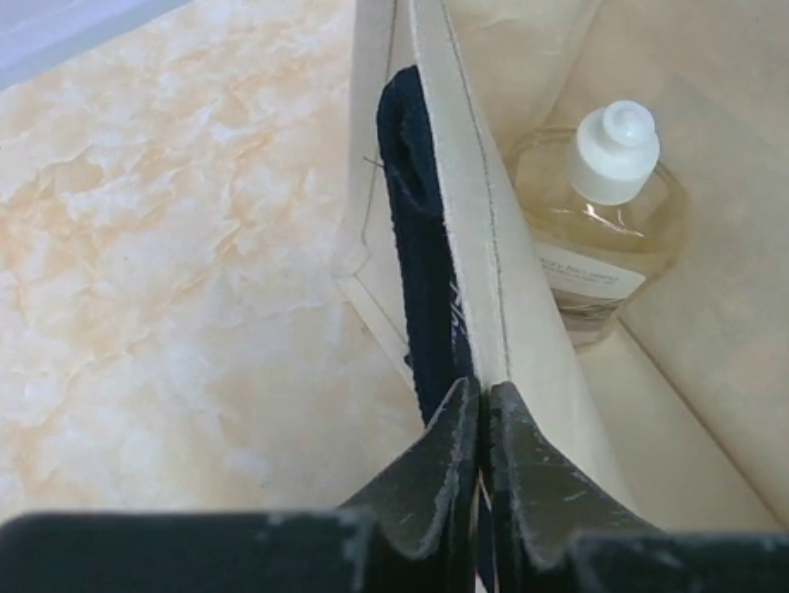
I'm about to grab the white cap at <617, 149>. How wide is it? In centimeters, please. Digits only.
2.9
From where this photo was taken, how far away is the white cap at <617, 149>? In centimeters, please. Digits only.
22.8
